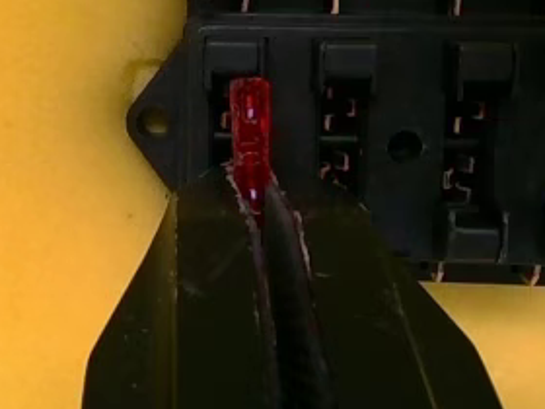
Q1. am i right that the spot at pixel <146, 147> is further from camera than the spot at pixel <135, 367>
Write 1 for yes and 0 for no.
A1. 1

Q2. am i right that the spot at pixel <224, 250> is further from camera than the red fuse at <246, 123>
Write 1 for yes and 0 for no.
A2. 0

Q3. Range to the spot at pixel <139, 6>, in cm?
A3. approx. 11.9 centimeters

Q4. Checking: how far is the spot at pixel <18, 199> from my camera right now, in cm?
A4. approx. 12.0 centimeters

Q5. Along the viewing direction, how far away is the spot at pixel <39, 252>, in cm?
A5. approx. 12.2 centimeters

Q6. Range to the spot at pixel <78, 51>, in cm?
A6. approx. 11.9 centimeters

